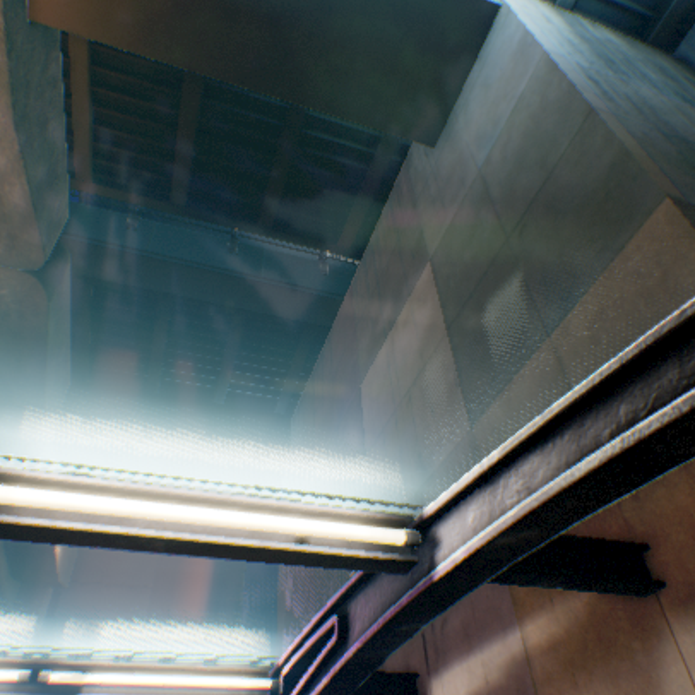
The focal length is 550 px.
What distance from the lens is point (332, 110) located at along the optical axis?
8303mm

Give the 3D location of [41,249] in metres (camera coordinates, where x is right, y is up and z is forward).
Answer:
(-5.42, 1.74, 9.69)

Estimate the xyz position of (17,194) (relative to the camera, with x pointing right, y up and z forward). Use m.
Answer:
(-5.13, 2.38, 8.52)

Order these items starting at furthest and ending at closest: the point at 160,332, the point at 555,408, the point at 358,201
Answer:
the point at 160,332, the point at 358,201, the point at 555,408

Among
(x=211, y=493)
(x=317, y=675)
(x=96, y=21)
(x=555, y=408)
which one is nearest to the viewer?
(x=555, y=408)

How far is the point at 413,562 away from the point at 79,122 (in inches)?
385

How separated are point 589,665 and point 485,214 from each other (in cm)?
479

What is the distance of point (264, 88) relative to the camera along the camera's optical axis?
26.3 feet

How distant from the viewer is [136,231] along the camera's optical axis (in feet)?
44.7

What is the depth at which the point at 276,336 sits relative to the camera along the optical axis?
14110 millimetres

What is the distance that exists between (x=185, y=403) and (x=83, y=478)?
1263cm

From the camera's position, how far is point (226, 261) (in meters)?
14.0

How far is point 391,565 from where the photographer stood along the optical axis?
2.99 metres

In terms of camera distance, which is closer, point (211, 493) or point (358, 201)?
point (211, 493)

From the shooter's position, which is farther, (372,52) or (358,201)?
(358,201)

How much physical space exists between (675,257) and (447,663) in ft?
14.5

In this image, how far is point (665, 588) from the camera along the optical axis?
11.2 ft

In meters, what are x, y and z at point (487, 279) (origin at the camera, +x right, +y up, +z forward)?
(1.61, 0.78, 6.34)

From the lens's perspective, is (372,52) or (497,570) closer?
(497,570)

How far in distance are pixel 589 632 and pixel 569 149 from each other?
13.8ft

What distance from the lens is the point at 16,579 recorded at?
729 inches

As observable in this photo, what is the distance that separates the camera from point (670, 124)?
5689 millimetres

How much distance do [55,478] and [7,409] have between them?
36.0 feet
